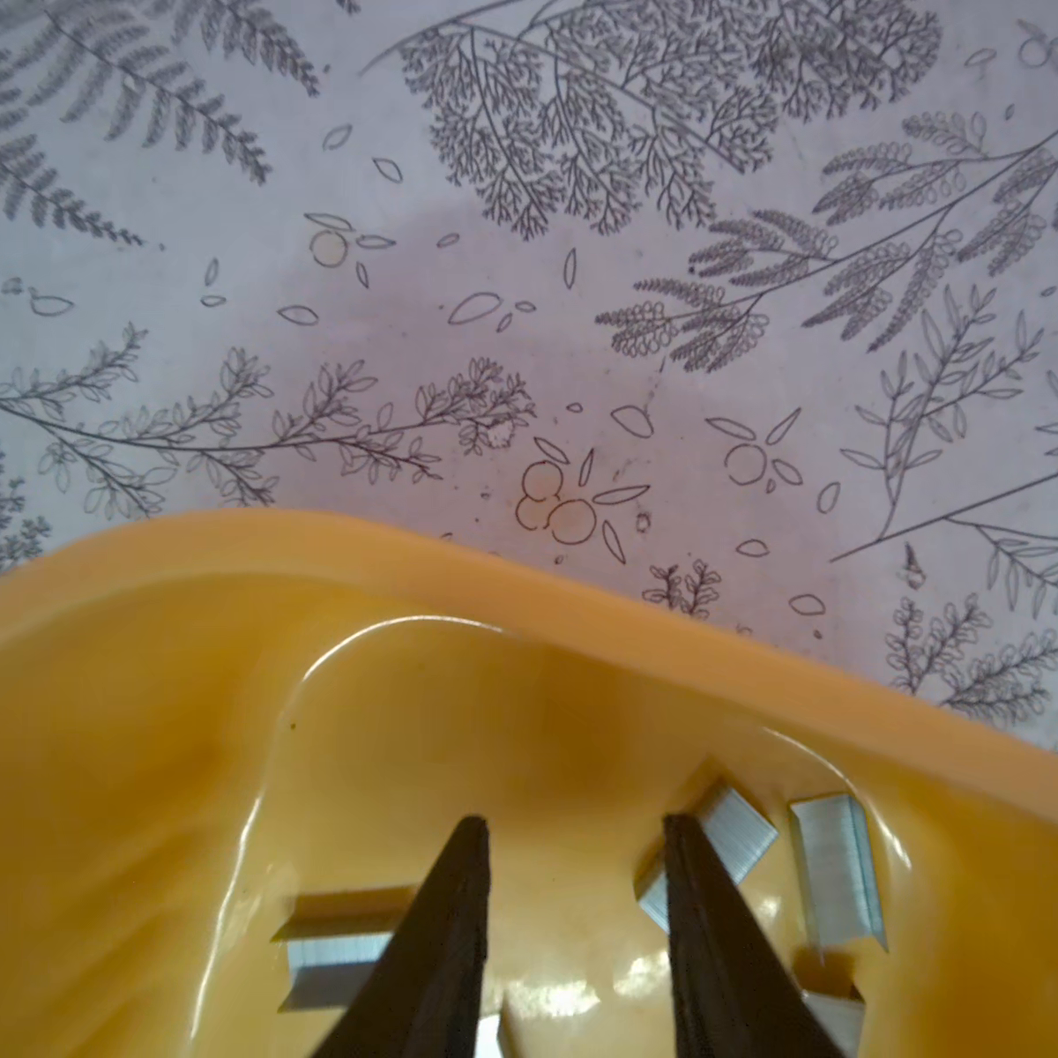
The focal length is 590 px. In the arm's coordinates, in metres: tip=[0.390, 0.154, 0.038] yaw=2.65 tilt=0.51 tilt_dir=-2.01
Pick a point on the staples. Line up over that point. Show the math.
Staples: at (835, 860)
Going straight down, the gripper lands at: (574, 796)
Gap right in the picture ≈ 0.049 m
Gap up in the picture ≈ -0.011 m
Picture right, in the arm's axes = (cos(yaw), sin(yaw)) = (cos(2.65), sin(2.65)) = (-0.882, 0.472)
Picture up, in the arm's axes = (-sin(yaw), cos(yaw)) = (-0.472, -0.882)
Move = gap right · picture right + gap up · picture up = 0.049 · (-0.882, 0.472) + (-0.011) · (-0.472, -0.882) = (-0.038, 0.033) m
Goal = tip + move = (0.390, 0.154) + (-0.038, 0.033) = (0.352, 0.187) m
Length of the move = √((-0.038)² + 0.033²) = 0.050 m
Lined up to begin with (within 0.02 m)? 0.050 ≥ 0.02, so no
